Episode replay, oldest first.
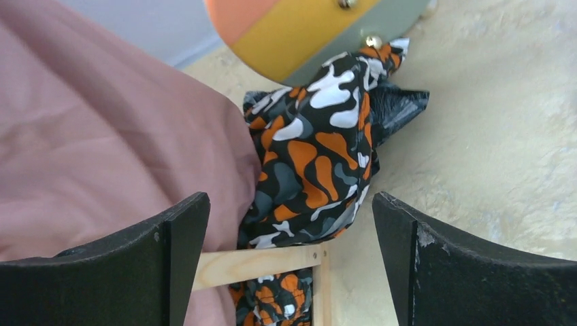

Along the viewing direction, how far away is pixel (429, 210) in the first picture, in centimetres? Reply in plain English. Its depth is about 31.7 cm.
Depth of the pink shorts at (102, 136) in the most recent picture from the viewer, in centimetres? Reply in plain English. Depth: 15.7 cm.
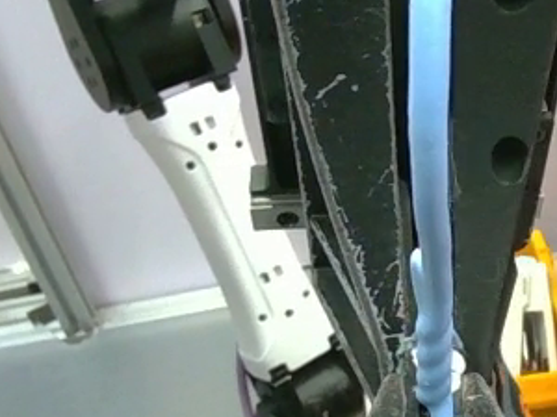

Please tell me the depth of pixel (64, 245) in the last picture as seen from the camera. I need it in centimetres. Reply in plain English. The camera is 89.7 cm from pixel (64, 245) in the last picture.
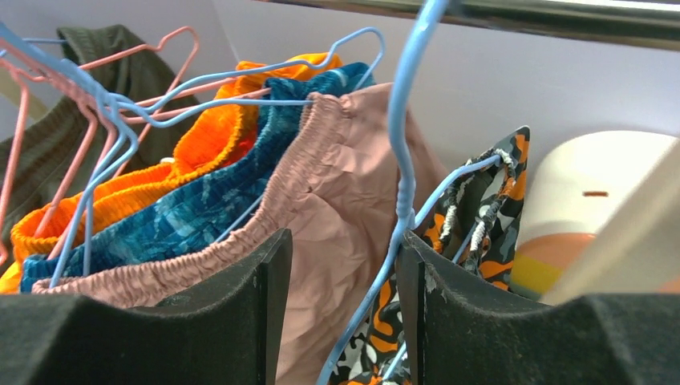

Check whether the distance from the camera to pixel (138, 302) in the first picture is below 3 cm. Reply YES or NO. NO
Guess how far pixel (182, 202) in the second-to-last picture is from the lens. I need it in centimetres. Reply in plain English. About 54.0 cm from the camera.
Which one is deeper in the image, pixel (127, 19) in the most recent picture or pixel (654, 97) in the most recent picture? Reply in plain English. Pixel (127, 19) in the most recent picture sits farther back.
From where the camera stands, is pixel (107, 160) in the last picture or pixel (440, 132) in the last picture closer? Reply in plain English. That's pixel (107, 160) in the last picture.
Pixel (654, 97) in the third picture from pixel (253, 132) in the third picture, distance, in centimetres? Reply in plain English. I get 43.9 cm.
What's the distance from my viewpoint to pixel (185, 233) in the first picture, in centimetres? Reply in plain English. 11.7 cm, roughly.
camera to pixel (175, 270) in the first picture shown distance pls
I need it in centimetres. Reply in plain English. Pixel (175, 270) in the first picture shown sits about 10.7 cm away.
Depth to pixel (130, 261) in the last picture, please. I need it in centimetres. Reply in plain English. Depth: 28.5 cm.
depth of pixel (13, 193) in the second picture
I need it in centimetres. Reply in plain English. Estimated at 82.7 cm.
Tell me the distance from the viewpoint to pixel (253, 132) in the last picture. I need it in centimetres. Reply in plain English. Somewhere near 30.8 cm.
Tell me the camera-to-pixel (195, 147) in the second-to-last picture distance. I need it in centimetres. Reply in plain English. Pixel (195, 147) in the second-to-last picture sits about 52.4 cm away.
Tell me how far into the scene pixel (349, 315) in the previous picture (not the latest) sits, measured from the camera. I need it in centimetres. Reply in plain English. I'd estimate 20.3 cm.
